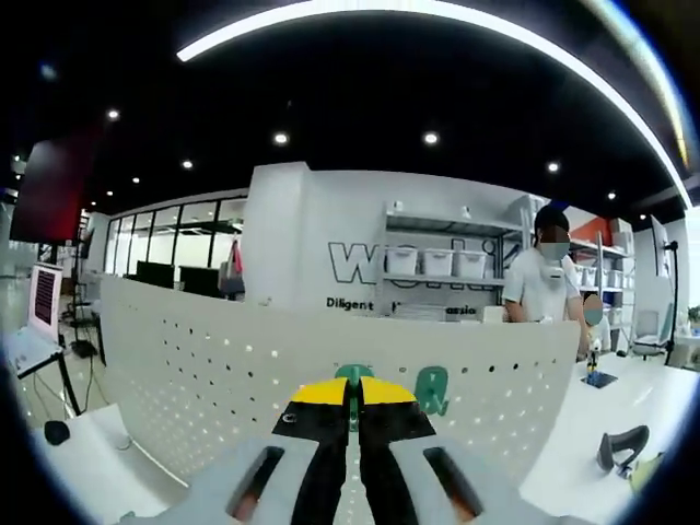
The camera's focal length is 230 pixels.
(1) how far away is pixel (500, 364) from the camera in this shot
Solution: Pixel (500, 364) sits about 0.16 m away.
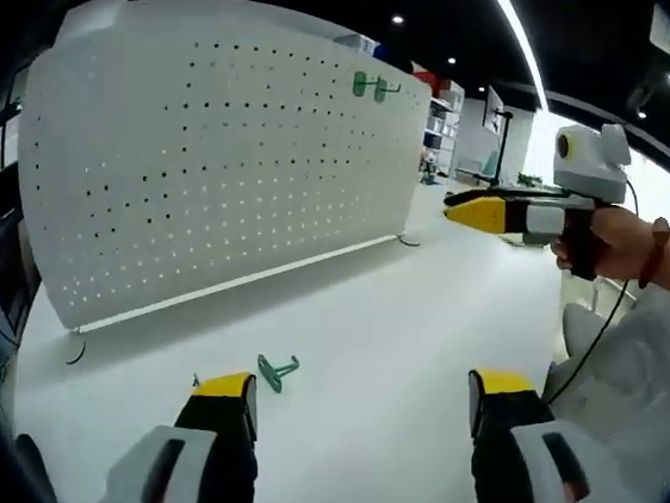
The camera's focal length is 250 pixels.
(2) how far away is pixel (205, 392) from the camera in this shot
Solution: Pixel (205, 392) sits about 0.08 m away.
